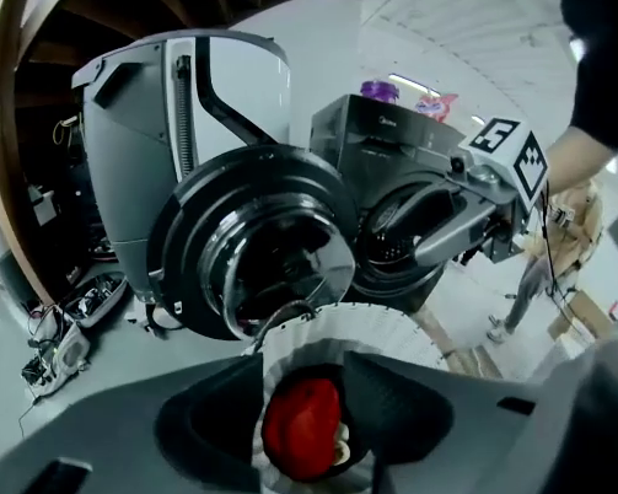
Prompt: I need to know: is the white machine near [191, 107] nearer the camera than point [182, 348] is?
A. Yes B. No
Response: A

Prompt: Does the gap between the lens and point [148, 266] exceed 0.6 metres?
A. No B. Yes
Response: A

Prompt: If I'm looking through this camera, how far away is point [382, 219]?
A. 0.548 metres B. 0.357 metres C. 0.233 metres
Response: A

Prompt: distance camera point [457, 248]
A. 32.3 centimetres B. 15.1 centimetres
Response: B

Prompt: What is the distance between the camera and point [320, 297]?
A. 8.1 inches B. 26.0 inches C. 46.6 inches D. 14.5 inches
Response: D

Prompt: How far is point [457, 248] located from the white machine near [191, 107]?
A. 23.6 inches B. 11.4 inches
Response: A

